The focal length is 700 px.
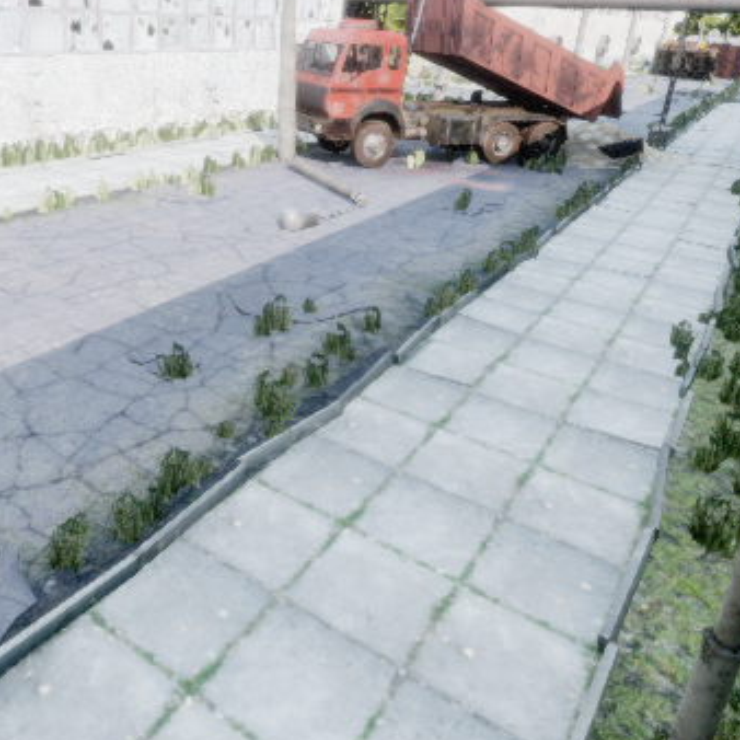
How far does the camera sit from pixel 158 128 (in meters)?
22.2

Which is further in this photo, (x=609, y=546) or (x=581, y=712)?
(x=609, y=546)

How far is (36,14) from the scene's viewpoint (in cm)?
2311

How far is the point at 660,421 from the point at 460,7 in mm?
14592

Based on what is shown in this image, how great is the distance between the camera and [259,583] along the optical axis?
5565mm

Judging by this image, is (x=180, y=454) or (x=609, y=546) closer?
(x=180, y=454)

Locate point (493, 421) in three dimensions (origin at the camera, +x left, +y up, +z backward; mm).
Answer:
(-1268, -494, -8185)

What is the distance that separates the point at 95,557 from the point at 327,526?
193cm

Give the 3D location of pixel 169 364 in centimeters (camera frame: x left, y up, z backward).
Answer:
(234, 7, -795)

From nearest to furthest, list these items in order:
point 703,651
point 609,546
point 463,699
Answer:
point 703,651
point 463,699
point 609,546

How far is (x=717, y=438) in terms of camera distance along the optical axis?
27.9 ft

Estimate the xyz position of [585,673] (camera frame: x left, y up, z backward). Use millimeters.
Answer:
(-1362, -1964, -5413)

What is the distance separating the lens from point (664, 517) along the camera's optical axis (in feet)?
23.3

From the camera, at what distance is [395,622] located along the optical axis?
5482 millimetres

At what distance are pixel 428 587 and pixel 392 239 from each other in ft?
29.8

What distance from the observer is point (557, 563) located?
249 inches

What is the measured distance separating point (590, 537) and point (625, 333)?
4.92 meters

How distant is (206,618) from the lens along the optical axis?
17.0 ft

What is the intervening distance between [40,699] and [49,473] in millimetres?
2294

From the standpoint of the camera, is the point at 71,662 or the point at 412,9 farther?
the point at 412,9

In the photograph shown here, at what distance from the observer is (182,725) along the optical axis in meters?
4.47

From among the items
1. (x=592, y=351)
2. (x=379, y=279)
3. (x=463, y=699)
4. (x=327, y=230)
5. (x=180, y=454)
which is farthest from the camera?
(x=327, y=230)

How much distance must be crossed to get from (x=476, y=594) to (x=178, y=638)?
89.2 inches
